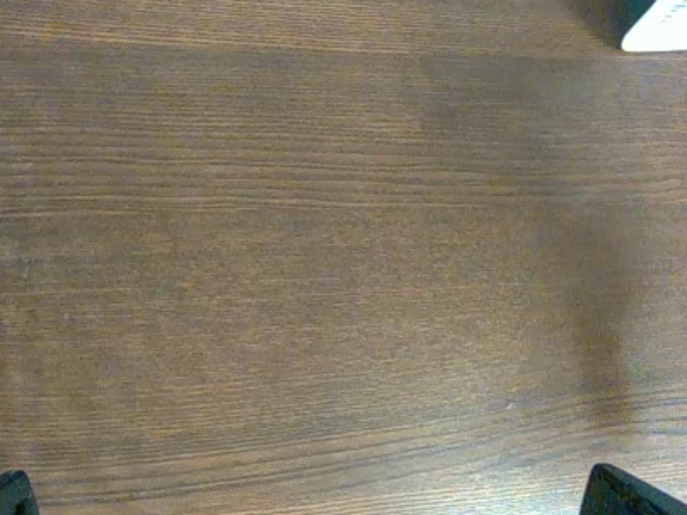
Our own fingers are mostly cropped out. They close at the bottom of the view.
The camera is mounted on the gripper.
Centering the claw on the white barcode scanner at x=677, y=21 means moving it 24.6 centimeters right and 8.1 centimeters up.
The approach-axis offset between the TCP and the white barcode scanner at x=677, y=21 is 34.7 centimeters.
